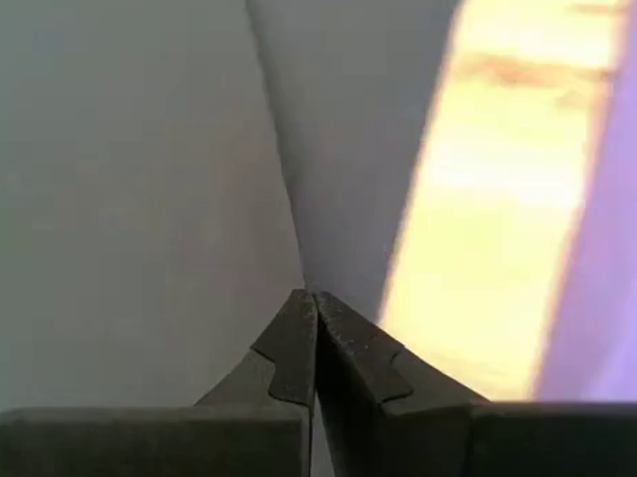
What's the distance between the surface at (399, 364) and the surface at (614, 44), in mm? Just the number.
132

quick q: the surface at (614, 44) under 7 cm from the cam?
no

